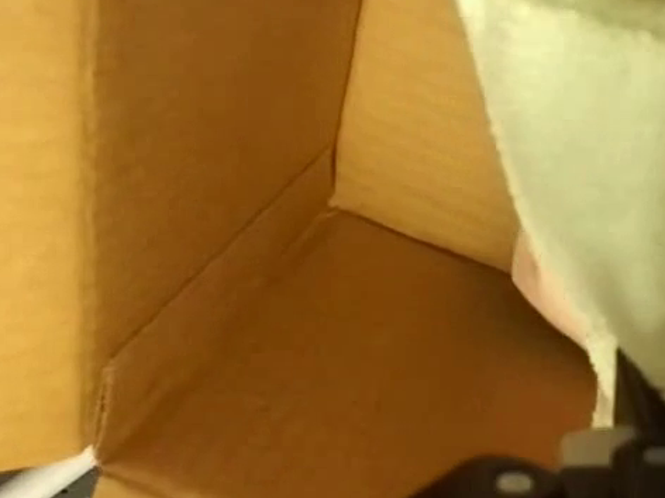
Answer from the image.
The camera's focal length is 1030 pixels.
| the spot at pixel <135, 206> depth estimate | 29 cm. |
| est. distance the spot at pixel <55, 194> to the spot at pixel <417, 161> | 19 cm. |
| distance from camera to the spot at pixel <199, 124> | 31 cm. |
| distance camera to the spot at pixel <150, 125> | 28 cm. |
